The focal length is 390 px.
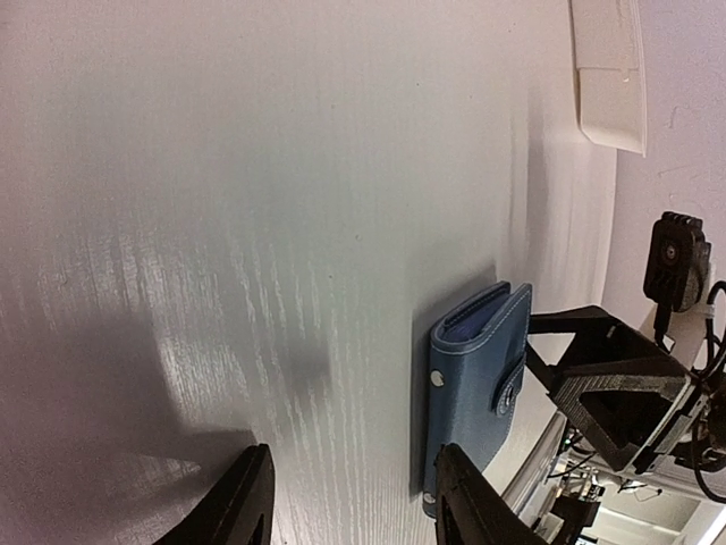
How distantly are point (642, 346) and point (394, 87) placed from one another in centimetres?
20.4

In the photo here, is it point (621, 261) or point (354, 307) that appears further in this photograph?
point (621, 261)

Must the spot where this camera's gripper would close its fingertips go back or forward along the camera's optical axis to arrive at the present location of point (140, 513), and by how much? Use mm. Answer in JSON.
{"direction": "back", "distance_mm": 23}

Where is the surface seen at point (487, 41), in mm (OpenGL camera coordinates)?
(61, 102, -150)

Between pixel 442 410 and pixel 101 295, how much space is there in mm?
123

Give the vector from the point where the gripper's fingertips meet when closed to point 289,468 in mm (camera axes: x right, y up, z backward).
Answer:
(-19, -8, -12)

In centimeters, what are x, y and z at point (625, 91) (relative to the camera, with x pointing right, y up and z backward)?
(23.3, 14.9, -25.1)

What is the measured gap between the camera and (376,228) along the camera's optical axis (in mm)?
115

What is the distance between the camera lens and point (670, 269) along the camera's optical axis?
177 mm

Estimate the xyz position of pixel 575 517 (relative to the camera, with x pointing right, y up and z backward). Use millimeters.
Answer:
(1144, -1288, -1470)

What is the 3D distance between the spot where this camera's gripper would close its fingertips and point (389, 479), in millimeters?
71

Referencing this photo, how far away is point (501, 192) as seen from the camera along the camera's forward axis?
0.179 metres

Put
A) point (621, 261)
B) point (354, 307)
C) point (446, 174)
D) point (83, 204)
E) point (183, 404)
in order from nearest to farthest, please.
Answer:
point (83, 204), point (183, 404), point (354, 307), point (446, 174), point (621, 261)

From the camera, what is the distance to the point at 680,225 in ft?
0.551

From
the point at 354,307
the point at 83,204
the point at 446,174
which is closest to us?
the point at 83,204

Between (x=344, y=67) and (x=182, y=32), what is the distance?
45mm

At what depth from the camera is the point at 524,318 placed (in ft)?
0.574

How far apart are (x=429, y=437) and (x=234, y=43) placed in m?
0.154

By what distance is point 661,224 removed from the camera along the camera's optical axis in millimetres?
183

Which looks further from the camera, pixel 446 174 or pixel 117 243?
pixel 446 174

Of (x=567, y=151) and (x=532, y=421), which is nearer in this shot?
(x=567, y=151)

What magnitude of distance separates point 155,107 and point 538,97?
22.3 centimetres

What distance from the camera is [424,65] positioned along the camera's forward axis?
4.68 inches

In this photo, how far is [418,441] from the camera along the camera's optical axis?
0.160 meters

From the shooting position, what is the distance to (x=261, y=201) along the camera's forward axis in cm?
8.5

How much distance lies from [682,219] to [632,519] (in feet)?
17.238

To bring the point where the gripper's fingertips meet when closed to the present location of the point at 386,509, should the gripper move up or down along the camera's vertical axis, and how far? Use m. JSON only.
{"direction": "down", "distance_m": 0.059}
